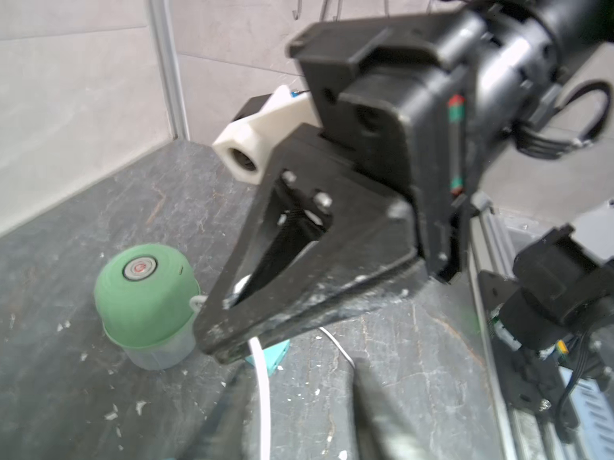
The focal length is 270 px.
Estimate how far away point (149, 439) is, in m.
0.245
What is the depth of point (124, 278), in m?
0.236
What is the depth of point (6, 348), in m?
0.289
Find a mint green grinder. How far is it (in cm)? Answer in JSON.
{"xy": [143, 297], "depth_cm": 23.0}
